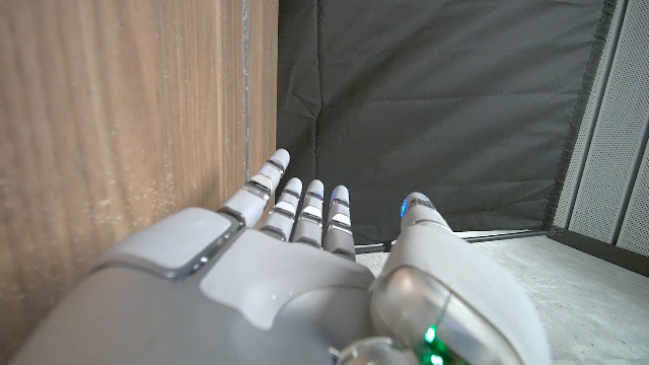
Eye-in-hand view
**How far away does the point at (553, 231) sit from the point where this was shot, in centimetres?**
approx. 72.5 cm

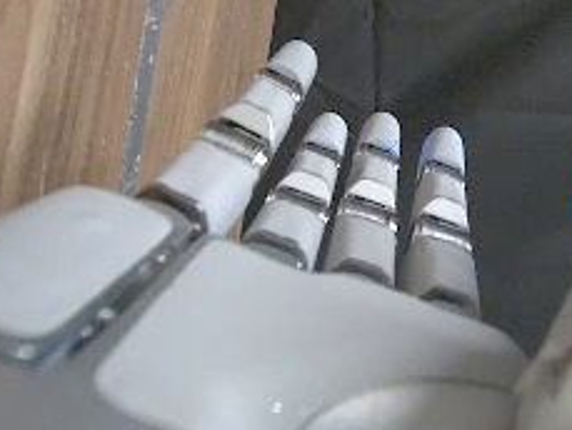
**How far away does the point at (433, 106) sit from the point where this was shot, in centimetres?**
approx. 54.2 cm

